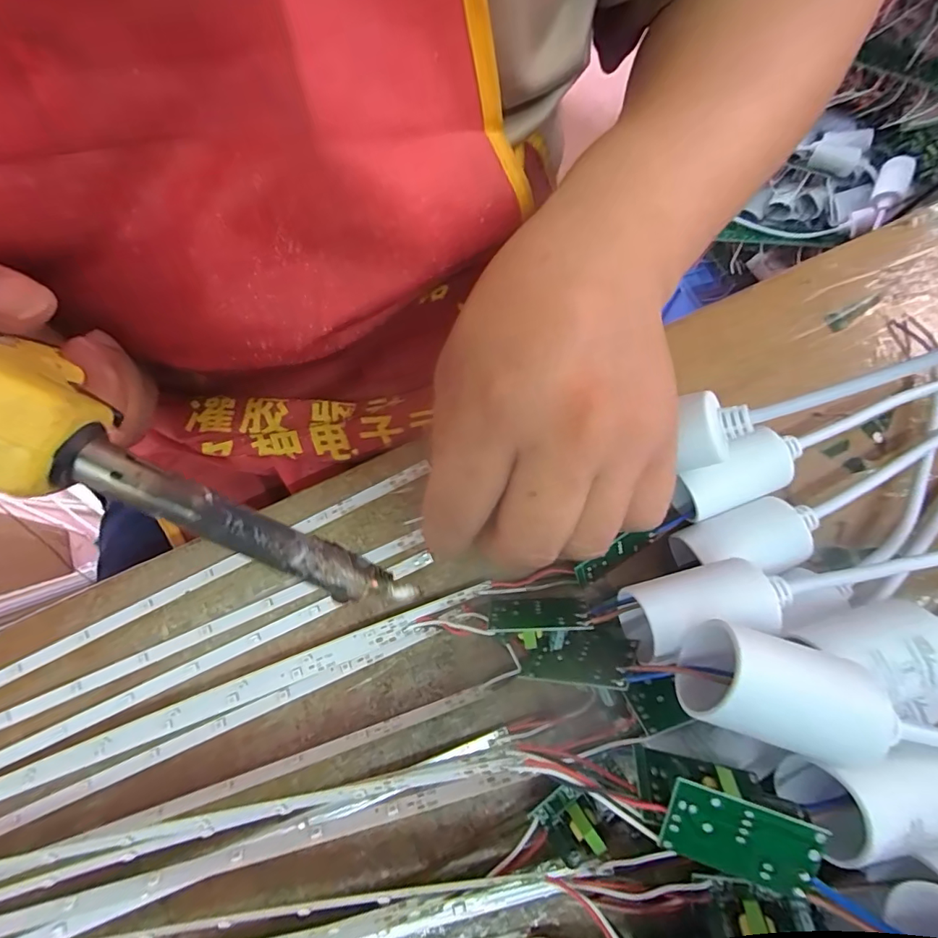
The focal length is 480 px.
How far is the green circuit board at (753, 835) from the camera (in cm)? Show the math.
Edges: (665, 813), (820, 868)
Actual size ~ 4.2 cm
Size in pixels = sqrt((820 - 665)**2 + (868 - 813)**2) = 164 px
Depth = focal length * actual size / size in pixels = 480 * 4.2 / 164 = 12.3 cm
